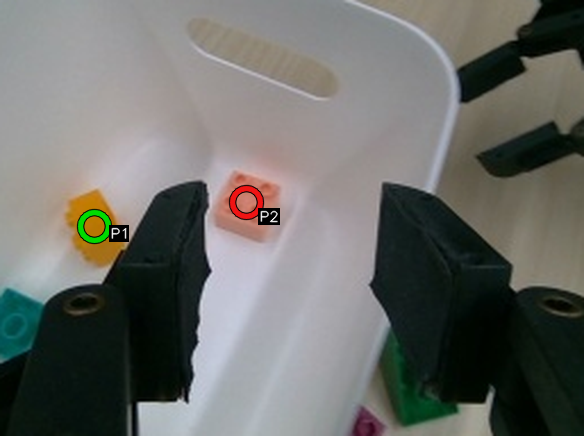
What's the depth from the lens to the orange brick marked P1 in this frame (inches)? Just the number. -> 10.6
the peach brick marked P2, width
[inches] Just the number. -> 1.4
